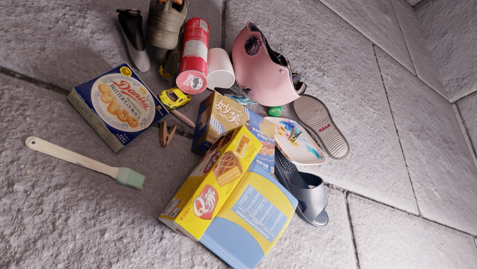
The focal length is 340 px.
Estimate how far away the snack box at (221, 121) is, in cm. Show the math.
Edge pixels: (196, 120), (274, 140)
Actual span parallel to the image plane ≈ 20.3 cm
Apparent span = √((274 - 196)² + (140 - 120)²) = 81 px
Distance from the camera = focal length · actual span / apparent span = 340 · 20.3 / 81 = 85.2 cm
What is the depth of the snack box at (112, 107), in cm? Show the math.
Edge pixels: (93, 77), (142, 133)
Actual span parallel to the image plane ≈ 15.2 cm
Apparent span = √((142 - 93)² + (133 - 77)²) = 74 px
Distance from the camera = focal length · actual span / apparent span = 340 · 15.2 / 74 = 69.8 cm
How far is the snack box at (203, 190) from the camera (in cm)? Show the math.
Edge pixels: (248, 130), (175, 232)
Actual span parallel to the image plane ≈ 24.9 cm
Apparent span = √((248 - 175)² + (232 - 130)²) = 125 px
Distance from the camera = focal length · actual span / apparent span = 340 · 24.9 / 125 = 67.7 cm
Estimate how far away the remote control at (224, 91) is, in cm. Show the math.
Edge pixels: (214, 88), (237, 95)
Actual span parallel to the image plane ≈ 6.2 cm
Apparent span = √((237 - 214)² + (95 - 88)²) = 24 px
Distance from the camera = focal length · actual span / apparent span = 340 · 6.2 / 24 = 87.8 cm
